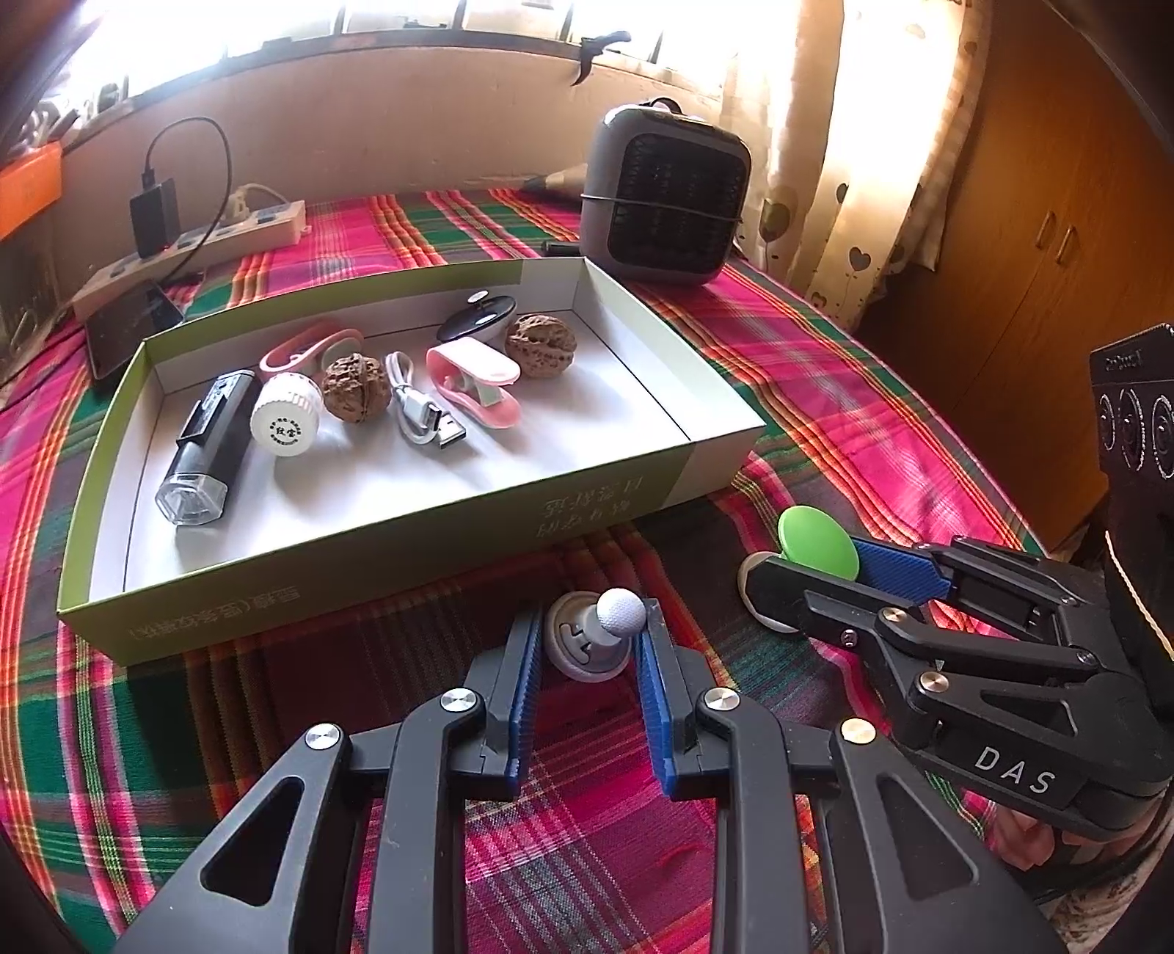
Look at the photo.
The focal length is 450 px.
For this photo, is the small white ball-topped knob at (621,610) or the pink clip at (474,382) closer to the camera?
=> The small white ball-topped knob, by the look of it.
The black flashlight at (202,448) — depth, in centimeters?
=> Depth: 11.2 cm.
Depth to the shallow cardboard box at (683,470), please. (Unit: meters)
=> It's roughly 0.148 m from the lens.
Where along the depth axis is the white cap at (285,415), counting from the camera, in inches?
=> Estimated at 5.1 in.
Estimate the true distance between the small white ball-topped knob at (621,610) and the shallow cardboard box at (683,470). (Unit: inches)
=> Somewhere around 2.4 in.
